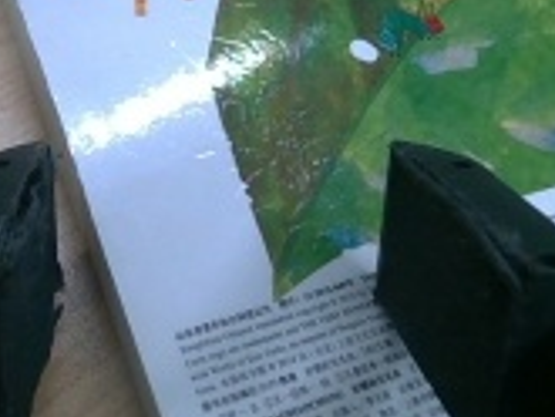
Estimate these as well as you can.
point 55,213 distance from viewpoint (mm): 90
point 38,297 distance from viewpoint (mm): 83
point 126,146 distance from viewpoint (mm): 103
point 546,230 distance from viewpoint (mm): 79
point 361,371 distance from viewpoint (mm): 98
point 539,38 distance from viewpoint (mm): 148
